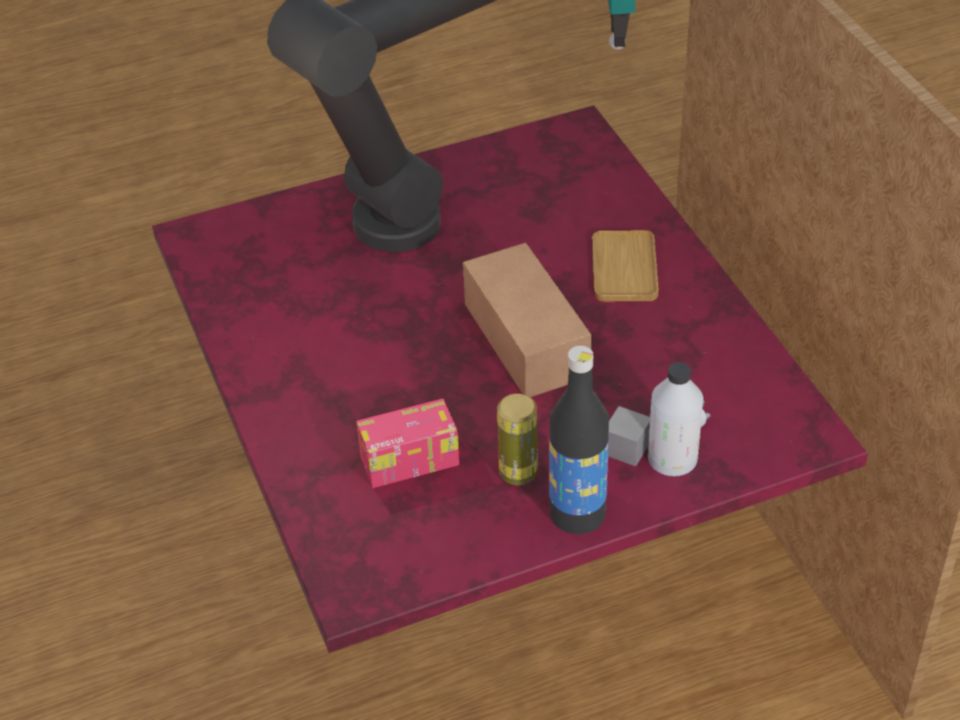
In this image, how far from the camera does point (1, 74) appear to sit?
4361 millimetres

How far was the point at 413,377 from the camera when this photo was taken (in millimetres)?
2444

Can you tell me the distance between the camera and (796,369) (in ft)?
7.98

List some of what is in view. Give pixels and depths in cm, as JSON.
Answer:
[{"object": "box", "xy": [408, 443], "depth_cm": 225.5}, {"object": "bottle", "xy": [675, 422], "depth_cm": 221.9}]

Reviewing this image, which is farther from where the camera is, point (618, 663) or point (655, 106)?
point (655, 106)

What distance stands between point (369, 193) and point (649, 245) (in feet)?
1.48

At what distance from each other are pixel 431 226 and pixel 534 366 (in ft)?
1.26

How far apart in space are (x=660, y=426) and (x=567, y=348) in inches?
8.20

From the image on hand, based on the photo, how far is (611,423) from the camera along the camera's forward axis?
229.9cm

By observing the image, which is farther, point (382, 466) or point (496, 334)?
point (496, 334)

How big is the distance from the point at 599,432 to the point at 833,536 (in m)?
0.99

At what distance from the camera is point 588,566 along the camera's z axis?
3.15 m

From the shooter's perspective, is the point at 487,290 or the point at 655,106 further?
the point at 655,106

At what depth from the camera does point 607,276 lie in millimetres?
2585

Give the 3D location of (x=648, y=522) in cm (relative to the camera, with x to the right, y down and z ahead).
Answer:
(22.7, 21.9, 223.6)

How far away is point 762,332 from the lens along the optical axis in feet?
8.17

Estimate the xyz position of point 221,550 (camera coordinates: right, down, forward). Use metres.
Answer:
(-0.498, 0.367, 3.203)

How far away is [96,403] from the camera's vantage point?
3494 millimetres
